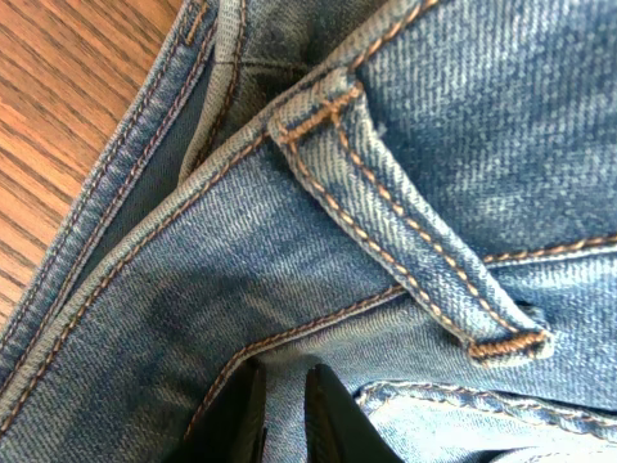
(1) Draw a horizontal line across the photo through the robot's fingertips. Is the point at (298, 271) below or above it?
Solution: Above
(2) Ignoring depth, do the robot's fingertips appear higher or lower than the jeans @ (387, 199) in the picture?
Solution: Lower
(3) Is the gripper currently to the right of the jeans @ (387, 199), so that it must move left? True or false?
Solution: False
